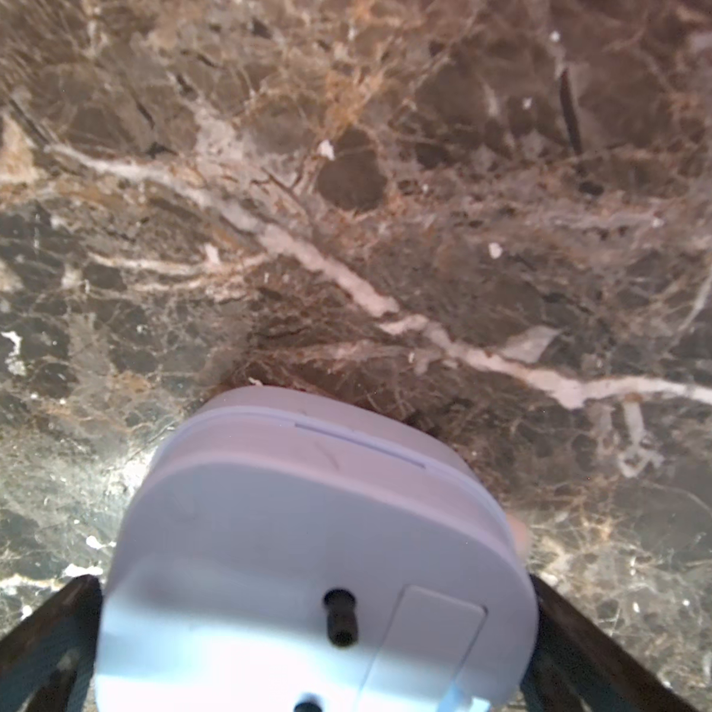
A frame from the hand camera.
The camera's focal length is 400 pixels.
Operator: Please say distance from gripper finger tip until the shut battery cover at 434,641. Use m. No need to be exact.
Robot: Approximately 0.03 m
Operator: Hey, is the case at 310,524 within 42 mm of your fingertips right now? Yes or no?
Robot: Yes
